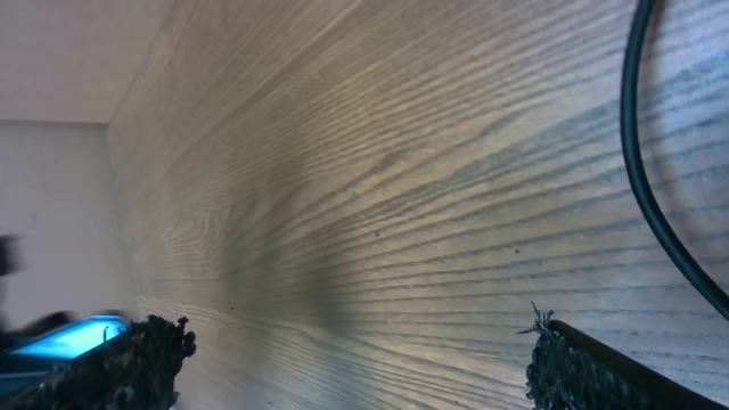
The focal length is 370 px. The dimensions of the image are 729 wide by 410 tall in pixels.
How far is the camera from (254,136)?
34.2 cm

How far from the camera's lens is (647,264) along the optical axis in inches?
5.49

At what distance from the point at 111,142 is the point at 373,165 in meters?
0.805

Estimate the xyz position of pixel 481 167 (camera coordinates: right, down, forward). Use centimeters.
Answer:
(6.0, -1.8, 18.4)

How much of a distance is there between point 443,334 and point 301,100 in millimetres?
194

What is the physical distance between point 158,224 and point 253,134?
373mm

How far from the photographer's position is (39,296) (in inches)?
28.66

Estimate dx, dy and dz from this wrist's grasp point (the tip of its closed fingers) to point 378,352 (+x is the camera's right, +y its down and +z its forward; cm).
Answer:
(1.2, 6.9, 16.2)

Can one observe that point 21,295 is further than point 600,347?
Yes

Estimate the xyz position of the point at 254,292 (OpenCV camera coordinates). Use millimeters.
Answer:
(-111, 92, 384)

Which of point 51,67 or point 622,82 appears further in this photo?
point 51,67

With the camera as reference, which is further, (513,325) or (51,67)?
(51,67)

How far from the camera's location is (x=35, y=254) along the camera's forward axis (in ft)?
2.402

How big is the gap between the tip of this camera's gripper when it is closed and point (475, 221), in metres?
0.114

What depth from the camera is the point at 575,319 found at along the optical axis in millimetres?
161

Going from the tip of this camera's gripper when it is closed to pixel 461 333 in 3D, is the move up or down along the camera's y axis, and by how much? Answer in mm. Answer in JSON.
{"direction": "down", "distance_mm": 37}

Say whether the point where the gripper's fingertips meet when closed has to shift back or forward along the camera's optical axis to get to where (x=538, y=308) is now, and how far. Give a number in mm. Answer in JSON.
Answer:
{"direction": "forward", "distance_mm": 77}

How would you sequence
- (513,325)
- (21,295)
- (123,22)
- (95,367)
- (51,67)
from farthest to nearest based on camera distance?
(21,295)
(51,67)
(123,22)
(513,325)
(95,367)

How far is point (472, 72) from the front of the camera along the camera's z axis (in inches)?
7.08

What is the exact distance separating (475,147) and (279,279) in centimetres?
22.9

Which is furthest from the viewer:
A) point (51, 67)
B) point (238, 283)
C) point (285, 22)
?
point (51, 67)

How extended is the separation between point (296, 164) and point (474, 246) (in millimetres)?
163

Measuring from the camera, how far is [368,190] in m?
0.243

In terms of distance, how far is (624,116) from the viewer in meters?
0.136

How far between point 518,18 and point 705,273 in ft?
0.399

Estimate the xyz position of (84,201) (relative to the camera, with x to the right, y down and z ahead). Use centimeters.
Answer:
(-60.4, -0.5, 80.0)

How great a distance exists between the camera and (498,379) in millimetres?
192
